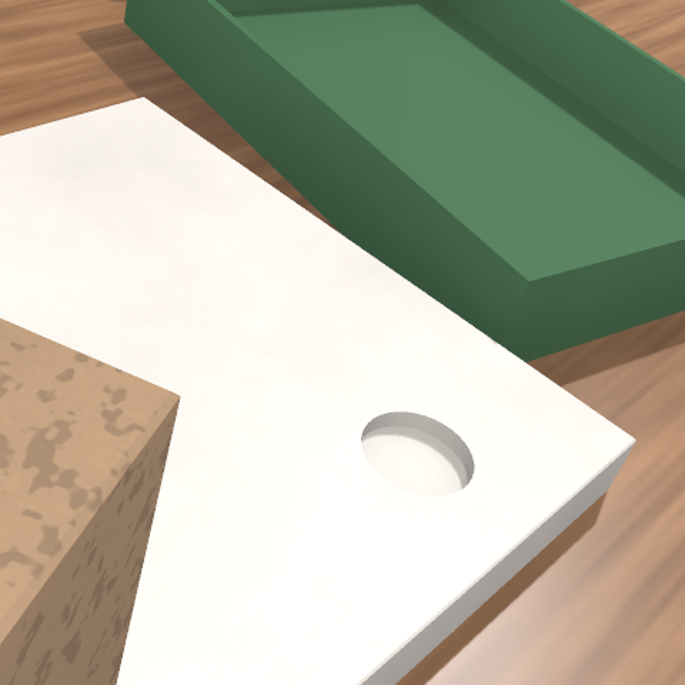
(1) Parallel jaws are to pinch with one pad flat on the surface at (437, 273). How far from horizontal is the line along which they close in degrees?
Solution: 0 degrees
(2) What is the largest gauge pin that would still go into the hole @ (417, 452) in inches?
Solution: 1.0 inches
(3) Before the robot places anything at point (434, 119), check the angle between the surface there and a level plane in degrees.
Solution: 0 degrees
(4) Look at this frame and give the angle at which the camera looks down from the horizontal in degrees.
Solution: 37 degrees
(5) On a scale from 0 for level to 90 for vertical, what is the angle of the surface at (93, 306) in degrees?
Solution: 0 degrees
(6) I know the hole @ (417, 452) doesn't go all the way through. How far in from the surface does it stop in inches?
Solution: 0.2 inches
